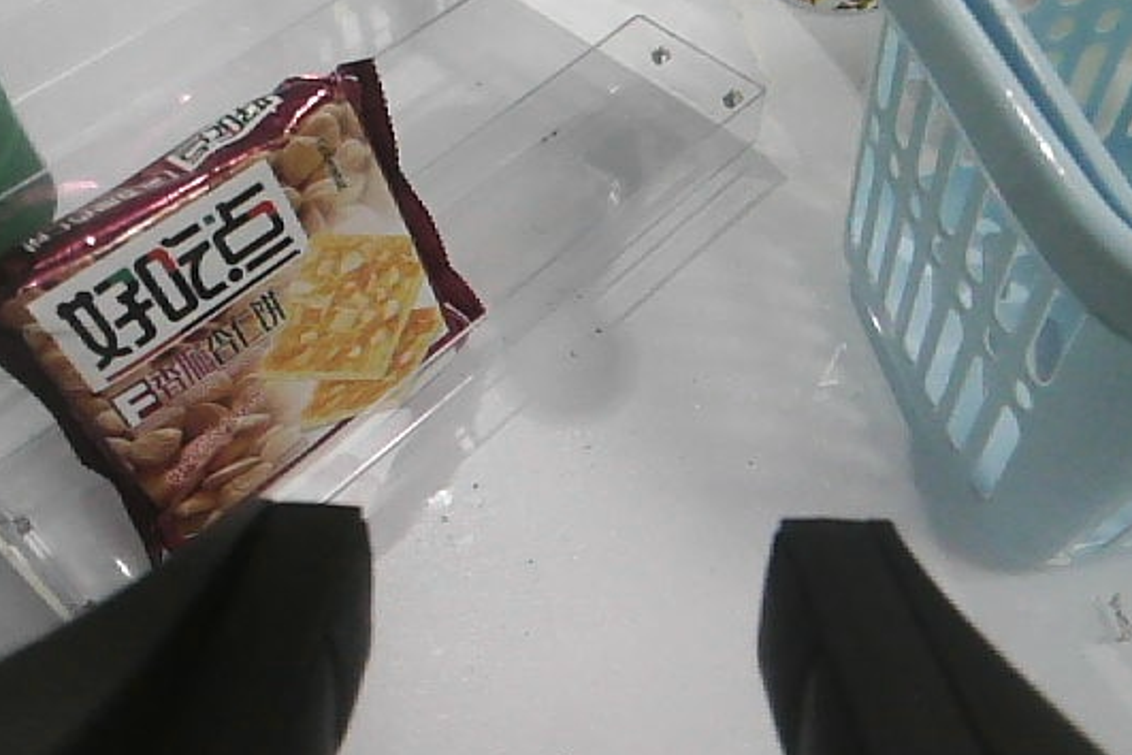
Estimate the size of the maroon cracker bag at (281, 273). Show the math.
Physical size ≈ 13.4 cm
Edge pixels: (60, 421), (410, 188)
Size in the image = √((410 − 60)² + (421 − 188)²) = 420 px
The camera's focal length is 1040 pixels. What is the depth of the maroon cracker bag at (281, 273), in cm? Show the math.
Depth = focal length × physical size / size in the image = 1040 × 13.4 / 420 = 33.2 cm
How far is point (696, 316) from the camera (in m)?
0.435
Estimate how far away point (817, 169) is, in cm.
48.1
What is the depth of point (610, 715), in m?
0.342
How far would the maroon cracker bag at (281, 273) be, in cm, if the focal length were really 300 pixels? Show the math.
Depth = focal length × physical size / size in the image = 300 × 13.4 / 420 = 9.6 cm
